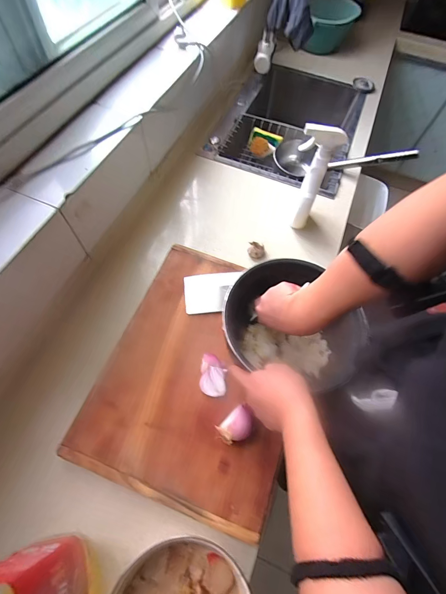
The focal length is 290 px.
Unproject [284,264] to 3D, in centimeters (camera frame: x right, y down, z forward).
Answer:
(11.3, -6.0, 53.2)

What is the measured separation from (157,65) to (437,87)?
129.1 cm

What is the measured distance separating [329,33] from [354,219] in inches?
28.19

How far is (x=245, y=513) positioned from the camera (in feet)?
1.54

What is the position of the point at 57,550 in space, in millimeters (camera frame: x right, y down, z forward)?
(-208, 319, 359)

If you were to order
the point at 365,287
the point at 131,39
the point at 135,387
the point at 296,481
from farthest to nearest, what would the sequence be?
the point at 131,39 > the point at 135,387 > the point at 365,287 > the point at 296,481

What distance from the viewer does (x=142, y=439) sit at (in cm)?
51.2

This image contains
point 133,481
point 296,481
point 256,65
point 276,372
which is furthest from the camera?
point 256,65

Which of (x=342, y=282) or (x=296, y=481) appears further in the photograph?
(x=342, y=282)

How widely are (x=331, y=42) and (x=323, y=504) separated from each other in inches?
60.06

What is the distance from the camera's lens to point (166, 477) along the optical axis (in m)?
0.49

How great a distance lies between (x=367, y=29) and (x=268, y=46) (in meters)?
0.58

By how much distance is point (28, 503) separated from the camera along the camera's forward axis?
492mm

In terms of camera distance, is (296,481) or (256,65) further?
(256,65)

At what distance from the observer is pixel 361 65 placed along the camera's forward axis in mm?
1240

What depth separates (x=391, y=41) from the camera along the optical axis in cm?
126.2

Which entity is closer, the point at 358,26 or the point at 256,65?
the point at 256,65

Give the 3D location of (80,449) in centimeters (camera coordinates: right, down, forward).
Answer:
(-24.7, 26.6, 49.9)

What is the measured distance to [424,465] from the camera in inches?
8.79

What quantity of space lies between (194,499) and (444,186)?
544 mm

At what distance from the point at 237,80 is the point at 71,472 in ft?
4.02

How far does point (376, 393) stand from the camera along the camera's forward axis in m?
0.35

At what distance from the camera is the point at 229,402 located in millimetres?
550
